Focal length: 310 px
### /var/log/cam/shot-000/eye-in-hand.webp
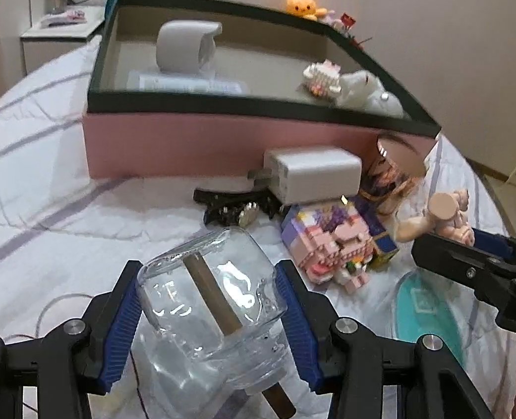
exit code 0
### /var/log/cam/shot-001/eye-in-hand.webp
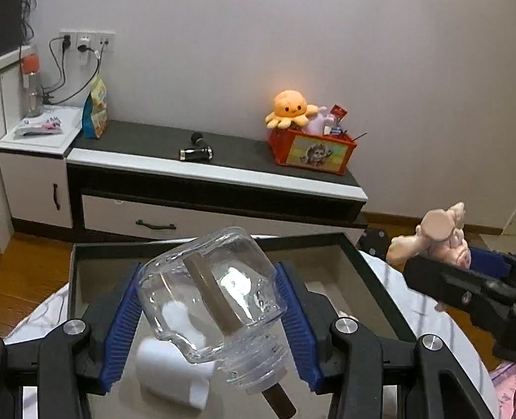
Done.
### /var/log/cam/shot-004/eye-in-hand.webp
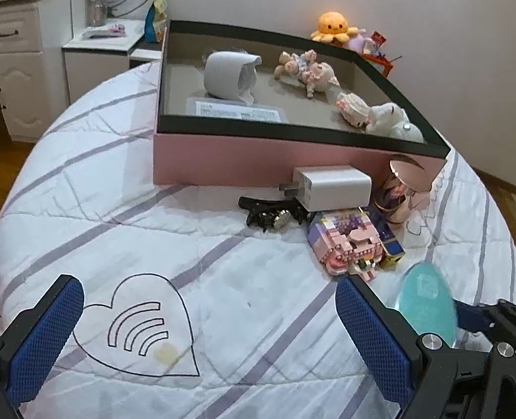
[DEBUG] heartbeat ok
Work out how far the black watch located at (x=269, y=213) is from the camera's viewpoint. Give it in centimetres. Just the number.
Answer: 21.1
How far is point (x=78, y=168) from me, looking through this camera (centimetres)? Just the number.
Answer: 19.8
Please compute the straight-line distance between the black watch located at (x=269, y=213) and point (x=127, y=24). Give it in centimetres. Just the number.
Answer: 131.8
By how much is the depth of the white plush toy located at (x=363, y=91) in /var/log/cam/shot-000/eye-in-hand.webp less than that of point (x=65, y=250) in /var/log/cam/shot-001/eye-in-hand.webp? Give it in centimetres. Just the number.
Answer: 78.8
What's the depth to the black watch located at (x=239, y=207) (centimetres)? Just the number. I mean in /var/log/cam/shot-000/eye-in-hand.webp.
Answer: 16.9
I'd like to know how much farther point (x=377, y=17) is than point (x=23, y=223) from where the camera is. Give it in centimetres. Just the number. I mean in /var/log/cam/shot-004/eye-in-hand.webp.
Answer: 102.3
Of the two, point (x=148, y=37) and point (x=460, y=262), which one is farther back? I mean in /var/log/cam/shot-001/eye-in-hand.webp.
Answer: point (x=148, y=37)
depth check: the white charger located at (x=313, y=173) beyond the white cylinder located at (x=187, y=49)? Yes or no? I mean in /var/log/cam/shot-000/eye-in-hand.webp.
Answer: No
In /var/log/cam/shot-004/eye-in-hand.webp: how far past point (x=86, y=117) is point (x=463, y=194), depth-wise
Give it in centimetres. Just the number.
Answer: 8.1
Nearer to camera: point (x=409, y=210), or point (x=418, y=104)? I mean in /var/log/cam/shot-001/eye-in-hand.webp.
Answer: point (x=418, y=104)
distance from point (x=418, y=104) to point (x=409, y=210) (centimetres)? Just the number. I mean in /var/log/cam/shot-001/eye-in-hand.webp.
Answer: 72.9
